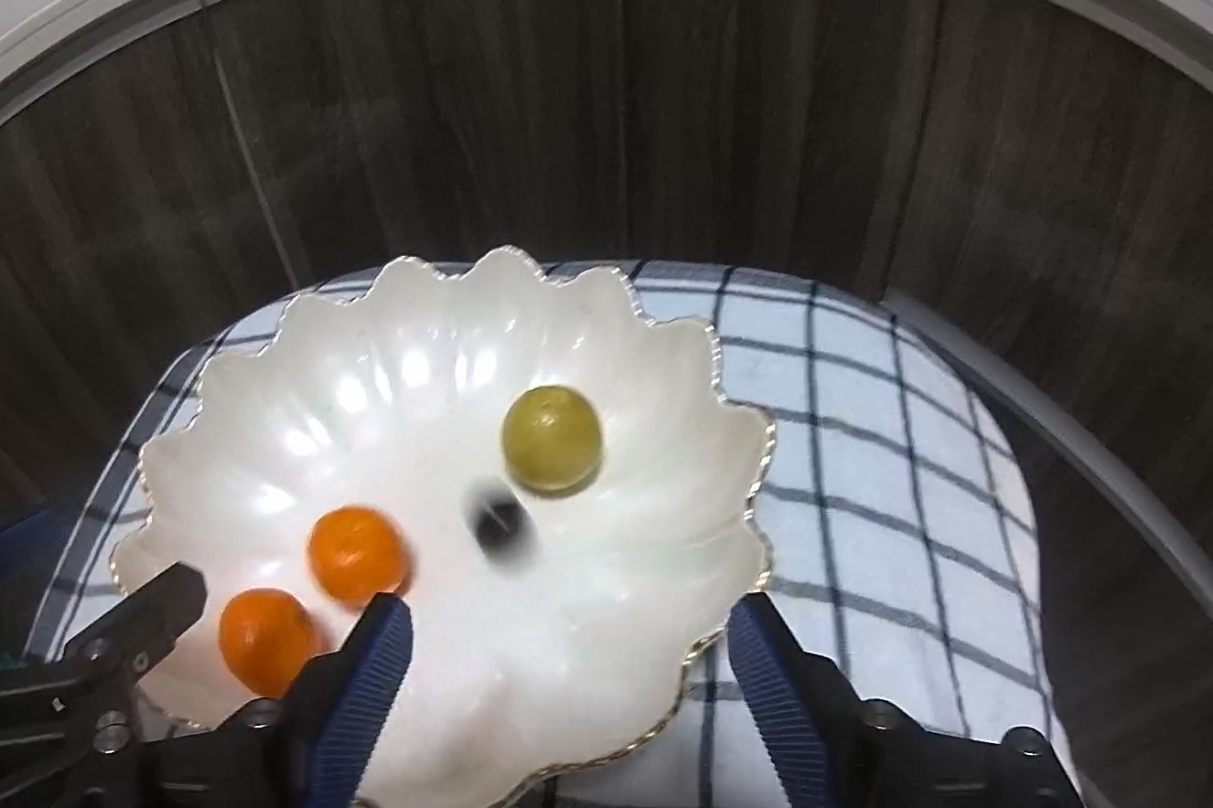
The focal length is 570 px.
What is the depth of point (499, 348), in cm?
30.4
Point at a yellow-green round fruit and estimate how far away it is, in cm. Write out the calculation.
Location: (549, 433)
Opposite edges: (552, 386), (552, 493)
Apparent size = 493 - 386 = 107 px
True size ≈ 4.8 cm
Depth = focal length × true size / apparent size = 570 × 4.8 / 107 = 25.6 cm
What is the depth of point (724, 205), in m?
0.570
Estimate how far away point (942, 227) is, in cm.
36.7
